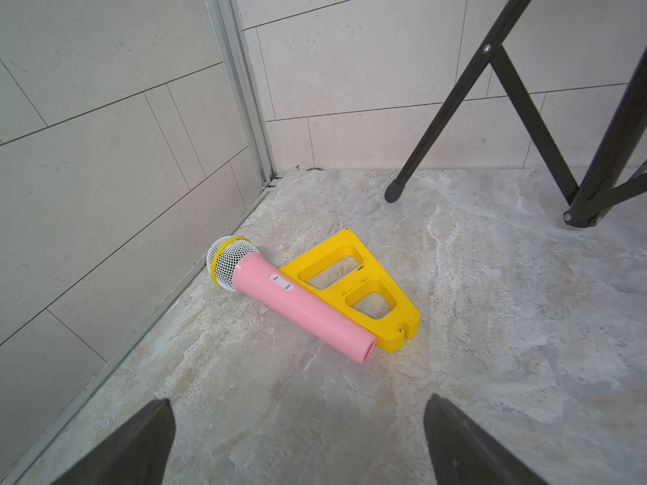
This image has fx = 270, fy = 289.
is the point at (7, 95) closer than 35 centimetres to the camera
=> yes
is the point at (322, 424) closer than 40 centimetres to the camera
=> yes
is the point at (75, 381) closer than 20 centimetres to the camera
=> no
